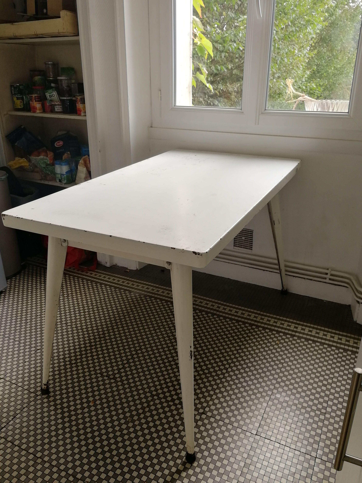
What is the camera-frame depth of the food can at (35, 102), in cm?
245.9
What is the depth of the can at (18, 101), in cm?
255.0
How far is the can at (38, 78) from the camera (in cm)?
248.0
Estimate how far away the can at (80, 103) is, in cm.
228.0
